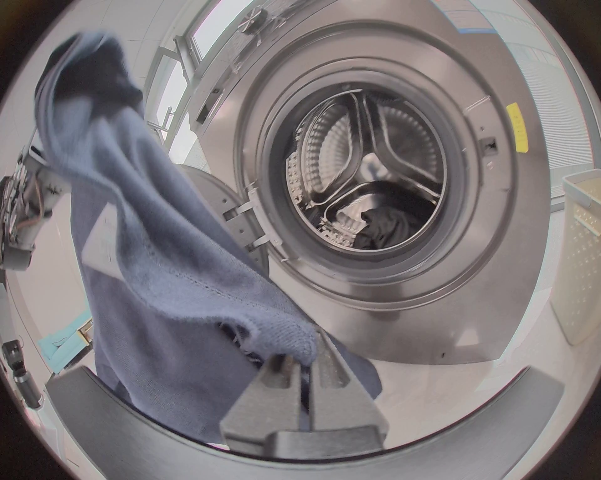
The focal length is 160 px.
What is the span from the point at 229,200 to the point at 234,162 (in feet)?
0.285

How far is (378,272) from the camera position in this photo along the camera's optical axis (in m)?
0.251

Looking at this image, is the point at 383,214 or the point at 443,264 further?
the point at 383,214

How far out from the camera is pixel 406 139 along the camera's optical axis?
35.0cm

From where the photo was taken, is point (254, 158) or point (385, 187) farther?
point (385, 187)

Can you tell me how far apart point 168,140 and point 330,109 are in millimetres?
2651

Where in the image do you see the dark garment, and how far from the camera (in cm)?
[387, 228], 31.0 cm

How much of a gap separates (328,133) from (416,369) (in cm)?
72.3

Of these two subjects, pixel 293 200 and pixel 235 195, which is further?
pixel 293 200

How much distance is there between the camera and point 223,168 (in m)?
0.328

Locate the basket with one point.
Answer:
(579, 257)

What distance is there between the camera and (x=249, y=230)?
30.9cm

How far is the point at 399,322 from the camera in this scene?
0.264 m

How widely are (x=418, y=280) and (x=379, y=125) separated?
1.332ft

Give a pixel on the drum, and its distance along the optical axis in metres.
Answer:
(369, 162), 0.420 metres

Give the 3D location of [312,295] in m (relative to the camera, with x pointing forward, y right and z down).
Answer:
(0.360, 0.026, 0.129)

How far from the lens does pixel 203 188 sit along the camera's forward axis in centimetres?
27.2

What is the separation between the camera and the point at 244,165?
0.990 ft

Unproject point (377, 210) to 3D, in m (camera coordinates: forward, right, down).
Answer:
(0.359, 0.177, -0.067)

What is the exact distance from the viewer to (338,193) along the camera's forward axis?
20.87 inches
